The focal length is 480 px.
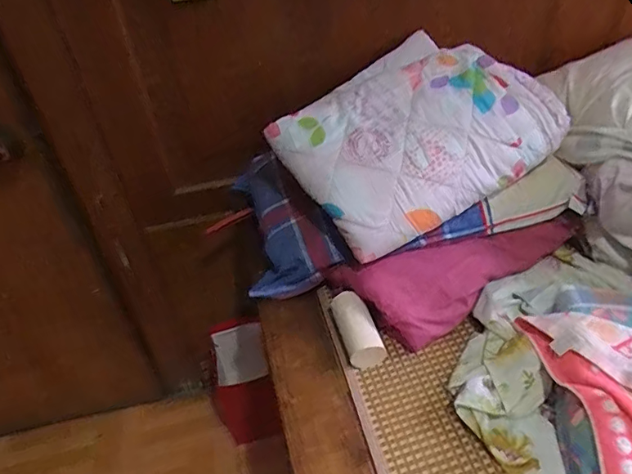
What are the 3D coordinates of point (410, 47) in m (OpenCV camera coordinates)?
(0.188, -0.375, 0.958)

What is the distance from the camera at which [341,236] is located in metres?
0.814

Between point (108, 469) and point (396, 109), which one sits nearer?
point (396, 109)

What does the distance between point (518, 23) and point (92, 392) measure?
146.6 cm

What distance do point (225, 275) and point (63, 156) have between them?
1.566ft

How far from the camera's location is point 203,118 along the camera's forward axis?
1071 mm

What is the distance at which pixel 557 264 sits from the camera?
2.968 ft

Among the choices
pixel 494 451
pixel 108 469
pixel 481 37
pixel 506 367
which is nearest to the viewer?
pixel 494 451

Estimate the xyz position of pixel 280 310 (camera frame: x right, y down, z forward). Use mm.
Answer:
(-65, 133, 879)

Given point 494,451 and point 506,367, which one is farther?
point 506,367

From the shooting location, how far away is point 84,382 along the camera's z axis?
134.0 centimetres

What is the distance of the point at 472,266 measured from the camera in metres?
0.822

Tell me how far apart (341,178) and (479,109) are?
0.891 feet

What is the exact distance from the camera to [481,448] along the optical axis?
0.660m

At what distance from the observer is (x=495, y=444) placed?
0.654 meters

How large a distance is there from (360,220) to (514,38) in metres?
0.686

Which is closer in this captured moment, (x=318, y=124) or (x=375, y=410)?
(x=375, y=410)

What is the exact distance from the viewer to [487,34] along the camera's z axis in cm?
112.3

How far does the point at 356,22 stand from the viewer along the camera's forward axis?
990 millimetres

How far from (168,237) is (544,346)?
82.9cm

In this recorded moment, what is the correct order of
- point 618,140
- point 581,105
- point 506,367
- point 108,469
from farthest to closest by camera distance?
point 108,469
point 581,105
point 618,140
point 506,367

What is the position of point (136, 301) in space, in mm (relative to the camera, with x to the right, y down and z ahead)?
(-470, 169, 1268)

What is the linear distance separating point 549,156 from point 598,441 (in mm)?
496
